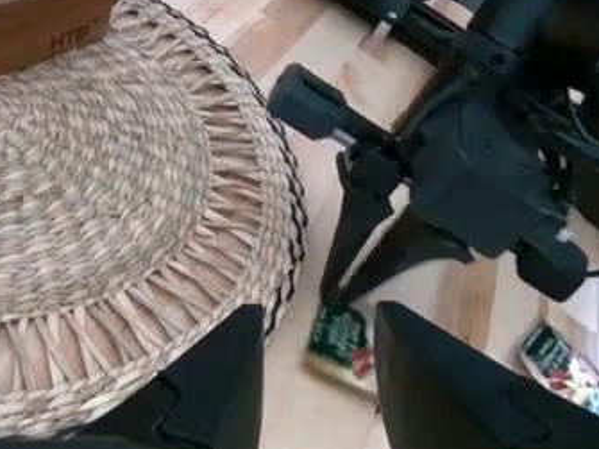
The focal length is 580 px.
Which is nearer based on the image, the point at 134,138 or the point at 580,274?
the point at 580,274

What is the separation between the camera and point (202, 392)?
0.229 ft

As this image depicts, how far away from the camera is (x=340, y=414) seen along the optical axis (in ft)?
0.950

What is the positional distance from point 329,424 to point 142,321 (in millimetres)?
104

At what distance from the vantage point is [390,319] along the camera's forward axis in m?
0.098

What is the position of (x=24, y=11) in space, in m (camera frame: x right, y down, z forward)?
(-0.147, -0.114, 0.301)

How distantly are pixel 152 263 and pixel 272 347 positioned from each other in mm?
75

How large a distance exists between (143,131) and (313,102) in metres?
0.120

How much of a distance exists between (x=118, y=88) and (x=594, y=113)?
0.875 ft

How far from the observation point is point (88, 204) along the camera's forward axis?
294 mm

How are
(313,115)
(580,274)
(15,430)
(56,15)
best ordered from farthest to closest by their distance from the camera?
(56,15) → (580,274) → (313,115) → (15,430)

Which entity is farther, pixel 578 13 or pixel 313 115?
pixel 313 115

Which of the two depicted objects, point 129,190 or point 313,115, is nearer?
point 313,115

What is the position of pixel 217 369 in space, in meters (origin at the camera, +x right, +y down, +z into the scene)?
(-0.011, 0.019, 0.076)

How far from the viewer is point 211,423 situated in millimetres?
62

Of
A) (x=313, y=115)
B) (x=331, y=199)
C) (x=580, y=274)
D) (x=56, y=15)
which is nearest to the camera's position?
(x=313, y=115)

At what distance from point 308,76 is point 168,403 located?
0.237 m

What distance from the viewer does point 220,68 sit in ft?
1.357

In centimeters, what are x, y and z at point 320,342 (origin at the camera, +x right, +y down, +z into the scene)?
(1.1, 6.3, 31.0)

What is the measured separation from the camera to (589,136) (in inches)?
8.89

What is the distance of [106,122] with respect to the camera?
1.100ft

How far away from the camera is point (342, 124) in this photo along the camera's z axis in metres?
0.285

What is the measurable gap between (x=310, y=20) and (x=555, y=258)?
1.101 ft
